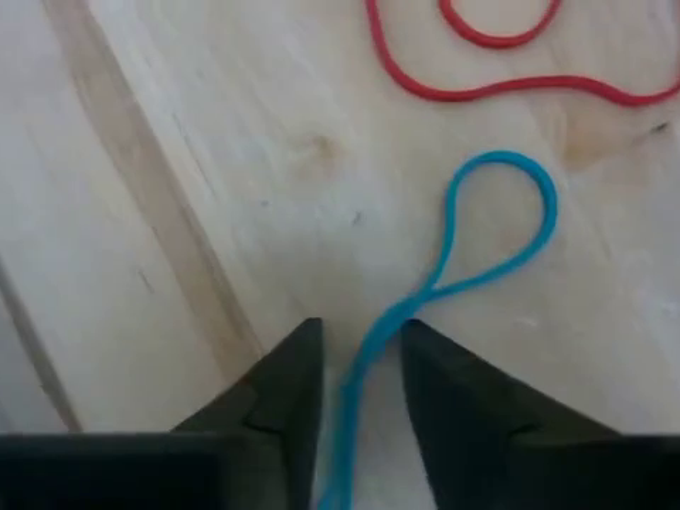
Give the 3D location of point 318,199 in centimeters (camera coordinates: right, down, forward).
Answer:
(-0.5, -1.3, 11.0)

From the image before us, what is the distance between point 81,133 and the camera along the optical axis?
10.4 centimetres

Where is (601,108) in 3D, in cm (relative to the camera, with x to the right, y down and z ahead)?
(6.6, -3.7, 11.8)

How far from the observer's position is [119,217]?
10.5 cm

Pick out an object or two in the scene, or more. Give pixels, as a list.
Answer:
- blue band [459, 269]

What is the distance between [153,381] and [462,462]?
0.234ft

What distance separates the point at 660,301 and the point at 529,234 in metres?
0.04

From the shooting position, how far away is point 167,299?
0.11 m

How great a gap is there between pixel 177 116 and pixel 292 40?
1.30 inches

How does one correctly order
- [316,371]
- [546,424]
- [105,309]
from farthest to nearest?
[105,309] → [316,371] → [546,424]

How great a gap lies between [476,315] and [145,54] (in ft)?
0.33

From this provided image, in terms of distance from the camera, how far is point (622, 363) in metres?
0.12

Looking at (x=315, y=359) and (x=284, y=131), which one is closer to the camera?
(x=315, y=359)

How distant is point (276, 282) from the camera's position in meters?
0.11

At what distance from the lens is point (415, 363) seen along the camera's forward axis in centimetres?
9.2

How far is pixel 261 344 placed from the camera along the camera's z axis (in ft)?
0.35

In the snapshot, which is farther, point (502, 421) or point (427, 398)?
point (427, 398)

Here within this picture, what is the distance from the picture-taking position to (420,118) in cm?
11.3
